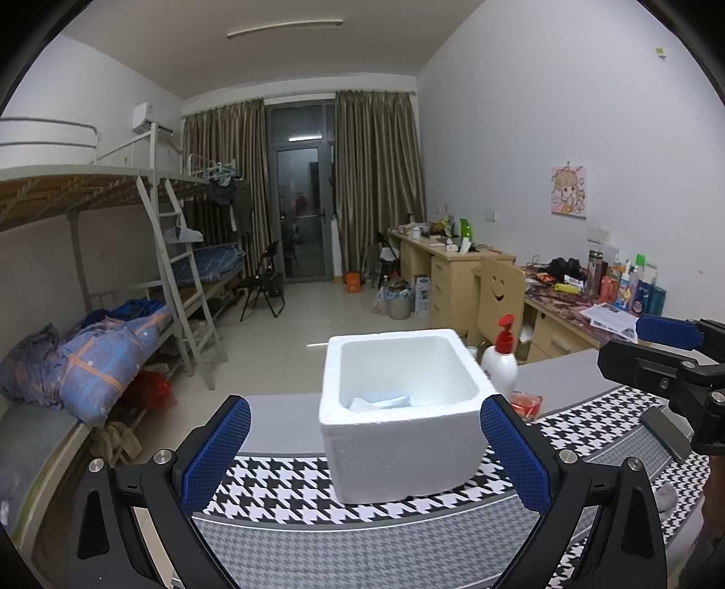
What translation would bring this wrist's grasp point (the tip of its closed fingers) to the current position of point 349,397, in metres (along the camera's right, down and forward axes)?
(-0.021, 0.076, 0.236)

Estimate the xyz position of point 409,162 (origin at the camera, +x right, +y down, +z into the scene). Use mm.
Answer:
(610, -2080, 3363)

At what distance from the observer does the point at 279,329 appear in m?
2.536

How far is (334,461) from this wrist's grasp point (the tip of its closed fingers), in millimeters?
171

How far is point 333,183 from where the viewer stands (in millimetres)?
3512

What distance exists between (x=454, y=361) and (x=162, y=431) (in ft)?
5.600

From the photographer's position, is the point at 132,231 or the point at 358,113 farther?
the point at 358,113

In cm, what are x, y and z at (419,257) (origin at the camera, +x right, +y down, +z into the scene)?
(52.7, -55.4, 259.2)

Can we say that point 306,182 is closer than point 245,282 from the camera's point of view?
No

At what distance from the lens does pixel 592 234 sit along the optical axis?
1077mm

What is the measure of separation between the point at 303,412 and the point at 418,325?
6.956 feet

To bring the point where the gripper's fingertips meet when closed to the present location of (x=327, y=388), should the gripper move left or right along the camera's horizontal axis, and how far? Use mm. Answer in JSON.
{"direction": "left", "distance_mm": 38}

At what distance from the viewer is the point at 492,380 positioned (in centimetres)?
36.1

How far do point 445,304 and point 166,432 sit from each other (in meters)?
2.061

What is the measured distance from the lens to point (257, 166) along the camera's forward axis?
122.67 inches

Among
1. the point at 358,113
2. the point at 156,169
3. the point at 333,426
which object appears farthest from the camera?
the point at 358,113

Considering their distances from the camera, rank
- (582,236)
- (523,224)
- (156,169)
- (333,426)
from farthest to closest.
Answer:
(523,224), (156,169), (582,236), (333,426)

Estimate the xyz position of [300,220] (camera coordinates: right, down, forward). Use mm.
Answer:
(-889, -1318, 3661)

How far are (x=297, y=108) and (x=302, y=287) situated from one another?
260.1cm

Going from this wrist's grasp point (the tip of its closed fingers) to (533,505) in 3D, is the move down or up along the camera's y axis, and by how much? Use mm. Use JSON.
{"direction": "down", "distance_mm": 22}

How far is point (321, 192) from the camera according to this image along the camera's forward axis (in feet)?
11.646

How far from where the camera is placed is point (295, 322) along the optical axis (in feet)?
8.848

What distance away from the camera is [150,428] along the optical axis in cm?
122.5

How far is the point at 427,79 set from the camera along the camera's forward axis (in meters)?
2.580

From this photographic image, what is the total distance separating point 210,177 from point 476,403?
2.898 meters

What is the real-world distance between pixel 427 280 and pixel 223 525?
8.355 feet

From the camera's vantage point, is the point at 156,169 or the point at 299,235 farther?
the point at 299,235
